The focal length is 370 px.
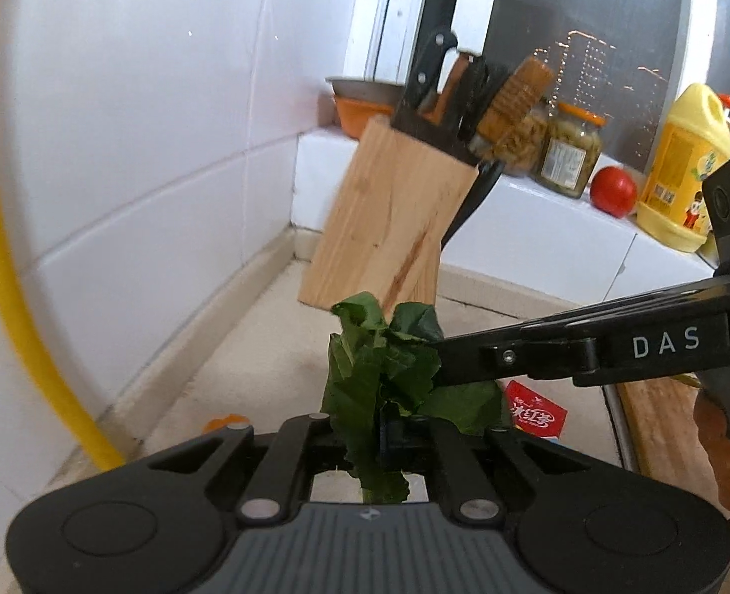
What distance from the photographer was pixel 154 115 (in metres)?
0.20

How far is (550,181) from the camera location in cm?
41.4

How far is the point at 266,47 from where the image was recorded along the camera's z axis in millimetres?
287

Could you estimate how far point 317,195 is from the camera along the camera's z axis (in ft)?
1.53

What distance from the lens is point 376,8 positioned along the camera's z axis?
1.444 ft

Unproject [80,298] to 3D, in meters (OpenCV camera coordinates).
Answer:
(-0.173, -0.001, 0.178)

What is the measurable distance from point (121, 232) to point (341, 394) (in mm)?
189

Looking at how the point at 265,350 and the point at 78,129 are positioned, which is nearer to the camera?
the point at 78,129

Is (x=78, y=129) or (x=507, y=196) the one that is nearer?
(x=78, y=129)

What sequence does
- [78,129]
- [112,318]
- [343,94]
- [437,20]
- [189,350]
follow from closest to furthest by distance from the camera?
1. [78,129]
2. [112,318]
3. [189,350]
4. [343,94]
5. [437,20]

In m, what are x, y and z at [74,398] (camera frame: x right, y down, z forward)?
(-0.165, 0.056, 0.158)

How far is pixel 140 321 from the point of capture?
24.4 centimetres

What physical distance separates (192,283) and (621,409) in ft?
1.52

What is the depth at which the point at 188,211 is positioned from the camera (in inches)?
10.64

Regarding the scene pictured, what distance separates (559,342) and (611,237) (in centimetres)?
39.1

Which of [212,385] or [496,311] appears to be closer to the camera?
[212,385]

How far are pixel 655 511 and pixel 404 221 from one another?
1.045ft

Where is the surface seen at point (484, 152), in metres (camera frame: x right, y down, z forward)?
(0.102, -0.125, 0.294)

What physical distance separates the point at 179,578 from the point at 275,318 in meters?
0.36

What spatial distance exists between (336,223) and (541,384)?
277 mm

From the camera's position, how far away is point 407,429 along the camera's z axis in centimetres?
10.3

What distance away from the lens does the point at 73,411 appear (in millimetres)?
156

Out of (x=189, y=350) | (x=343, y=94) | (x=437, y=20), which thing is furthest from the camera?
(x=437, y=20)
